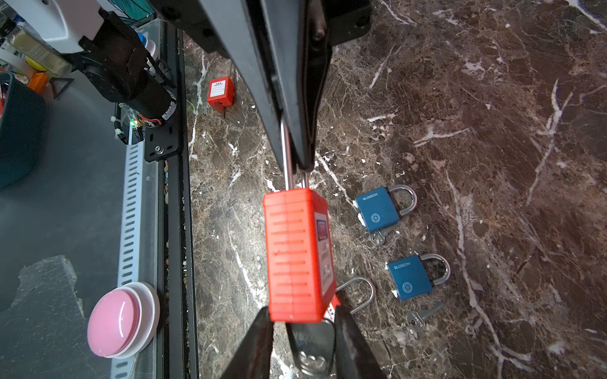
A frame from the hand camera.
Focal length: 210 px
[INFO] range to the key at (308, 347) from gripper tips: 12mm
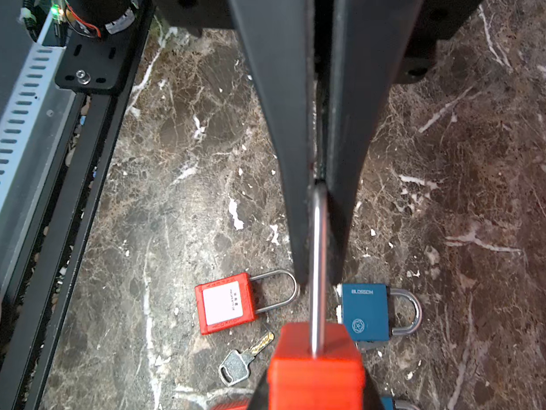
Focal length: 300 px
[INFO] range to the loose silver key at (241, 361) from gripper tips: 186mm
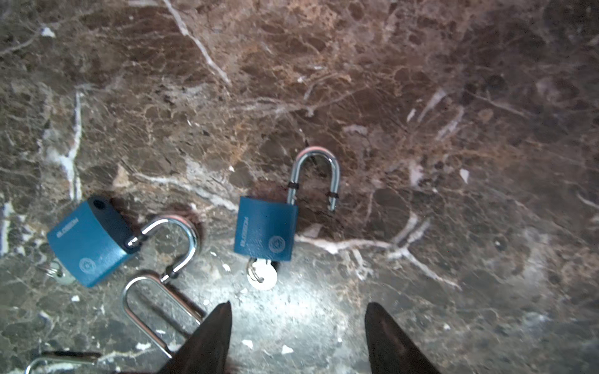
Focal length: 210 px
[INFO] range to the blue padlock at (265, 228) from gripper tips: 50mm
